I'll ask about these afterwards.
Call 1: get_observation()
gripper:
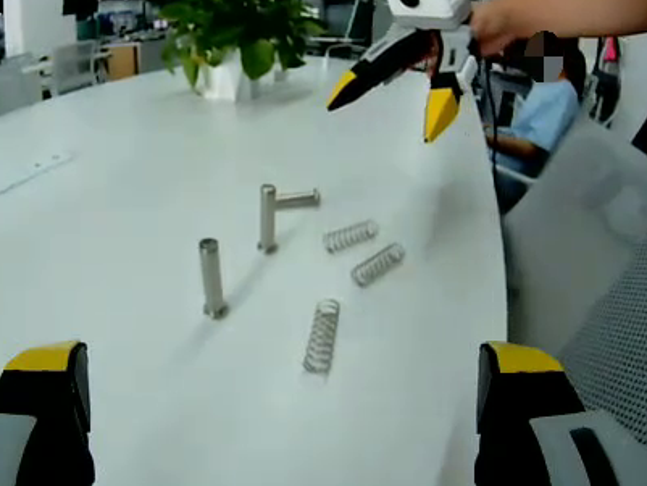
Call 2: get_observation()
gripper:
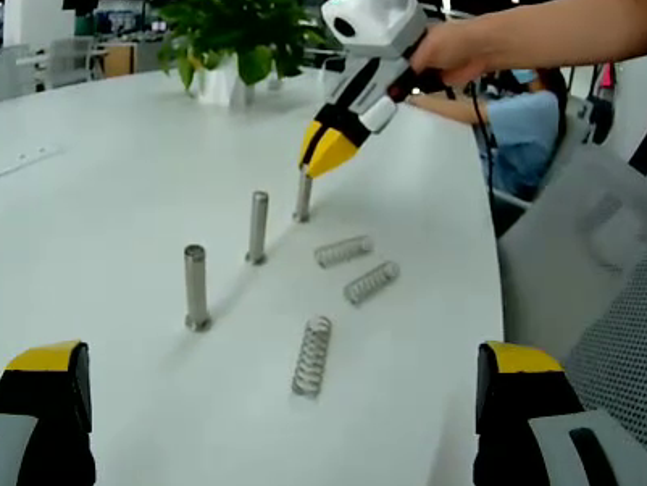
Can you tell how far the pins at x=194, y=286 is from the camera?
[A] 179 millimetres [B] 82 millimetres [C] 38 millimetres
A
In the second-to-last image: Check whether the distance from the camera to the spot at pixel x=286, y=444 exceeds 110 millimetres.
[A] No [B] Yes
B
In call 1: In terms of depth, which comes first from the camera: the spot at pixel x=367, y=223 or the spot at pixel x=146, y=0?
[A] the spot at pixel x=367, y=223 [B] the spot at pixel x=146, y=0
A
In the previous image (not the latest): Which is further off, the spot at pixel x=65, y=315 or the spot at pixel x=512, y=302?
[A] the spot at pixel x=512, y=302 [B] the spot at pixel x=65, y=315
A
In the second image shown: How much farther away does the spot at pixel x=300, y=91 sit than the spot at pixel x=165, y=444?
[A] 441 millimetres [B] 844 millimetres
B
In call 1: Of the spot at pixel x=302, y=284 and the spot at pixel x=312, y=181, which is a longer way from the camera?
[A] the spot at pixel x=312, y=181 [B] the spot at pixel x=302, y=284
A
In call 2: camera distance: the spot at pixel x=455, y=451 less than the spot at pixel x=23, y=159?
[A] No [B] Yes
B
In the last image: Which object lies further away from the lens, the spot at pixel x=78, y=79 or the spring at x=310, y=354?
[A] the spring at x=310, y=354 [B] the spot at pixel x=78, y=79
B
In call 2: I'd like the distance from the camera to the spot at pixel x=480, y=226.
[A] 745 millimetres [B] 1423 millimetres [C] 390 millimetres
C
